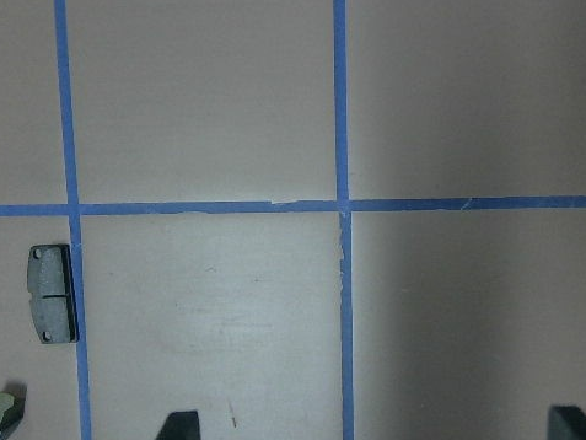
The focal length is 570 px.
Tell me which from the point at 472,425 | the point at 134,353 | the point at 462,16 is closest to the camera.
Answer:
the point at 462,16

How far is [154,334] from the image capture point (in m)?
0.520

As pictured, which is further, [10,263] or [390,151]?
[10,263]

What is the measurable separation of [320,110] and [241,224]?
0.120m

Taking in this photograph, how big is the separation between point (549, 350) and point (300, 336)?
0.706 feet

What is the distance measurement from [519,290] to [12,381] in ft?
1.520

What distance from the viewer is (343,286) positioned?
494 mm

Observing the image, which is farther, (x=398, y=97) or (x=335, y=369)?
(x=335, y=369)

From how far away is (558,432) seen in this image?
135 millimetres

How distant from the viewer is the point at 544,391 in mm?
481

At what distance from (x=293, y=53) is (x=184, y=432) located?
394 millimetres

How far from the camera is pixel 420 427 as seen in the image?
498 millimetres

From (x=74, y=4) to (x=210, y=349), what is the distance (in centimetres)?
32.2

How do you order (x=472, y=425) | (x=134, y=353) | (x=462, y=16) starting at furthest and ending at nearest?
(x=134, y=353), (x=472, y=425), (x=462, y=16)

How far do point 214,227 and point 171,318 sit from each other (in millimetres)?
91

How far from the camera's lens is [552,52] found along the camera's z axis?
453 mm

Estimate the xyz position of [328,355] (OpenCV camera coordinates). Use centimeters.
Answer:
(3.2, 12.0, 50.2)

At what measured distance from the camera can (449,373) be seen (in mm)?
490

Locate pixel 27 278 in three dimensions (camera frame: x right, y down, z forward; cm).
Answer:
(-23.7, 5.2, 52.4)

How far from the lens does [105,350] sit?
527mm

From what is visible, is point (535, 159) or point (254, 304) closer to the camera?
point (535, 159)

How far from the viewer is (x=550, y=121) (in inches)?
18.04

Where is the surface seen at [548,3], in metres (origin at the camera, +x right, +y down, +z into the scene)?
(0.207, -0.176, 0.449)
